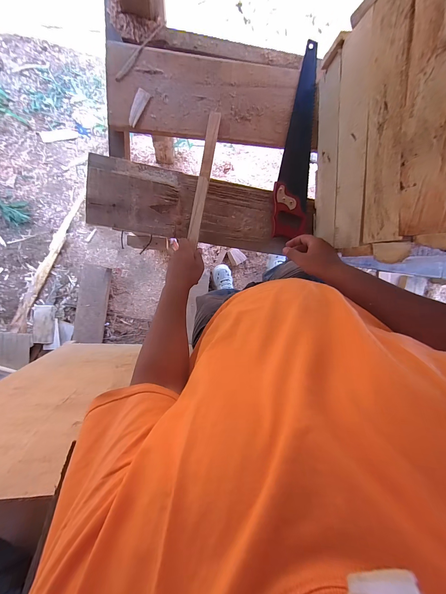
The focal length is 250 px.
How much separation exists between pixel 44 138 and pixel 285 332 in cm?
182.6

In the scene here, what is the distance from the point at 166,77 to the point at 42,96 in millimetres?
1448

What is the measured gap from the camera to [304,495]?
0.478 feet

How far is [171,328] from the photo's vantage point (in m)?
0.466

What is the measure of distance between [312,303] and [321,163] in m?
0.458

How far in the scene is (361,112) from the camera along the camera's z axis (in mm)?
468

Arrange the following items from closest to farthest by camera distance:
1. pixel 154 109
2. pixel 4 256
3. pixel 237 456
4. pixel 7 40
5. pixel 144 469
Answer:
pixel 237 456
pixel 144 469
pixel 154 109
pixel 4 256
pixel 7 40

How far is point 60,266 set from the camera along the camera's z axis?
1239 millimetres

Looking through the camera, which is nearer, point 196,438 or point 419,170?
point 196,438

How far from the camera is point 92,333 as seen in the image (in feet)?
3.881

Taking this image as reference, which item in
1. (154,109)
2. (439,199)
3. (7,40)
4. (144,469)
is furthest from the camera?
(7,40)

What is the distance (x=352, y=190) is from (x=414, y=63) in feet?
0.620

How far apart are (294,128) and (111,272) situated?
0.990m

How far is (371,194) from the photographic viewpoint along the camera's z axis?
444 mm

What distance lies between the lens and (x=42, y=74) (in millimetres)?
1474

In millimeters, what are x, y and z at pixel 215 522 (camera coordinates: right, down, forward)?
(-5, 139, 154)

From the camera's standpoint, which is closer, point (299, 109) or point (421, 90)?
point (421, 90)

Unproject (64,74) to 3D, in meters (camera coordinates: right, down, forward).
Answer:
(-0.957, -1.344, 1.508)

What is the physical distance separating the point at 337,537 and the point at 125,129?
75.1 centimetres

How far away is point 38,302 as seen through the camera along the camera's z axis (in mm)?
1207

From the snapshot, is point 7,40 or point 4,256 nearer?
point 4,256

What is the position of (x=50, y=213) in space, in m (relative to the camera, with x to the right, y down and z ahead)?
(-0.897, -0.434, 1.297)

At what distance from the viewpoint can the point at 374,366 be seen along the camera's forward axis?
0.654 ft
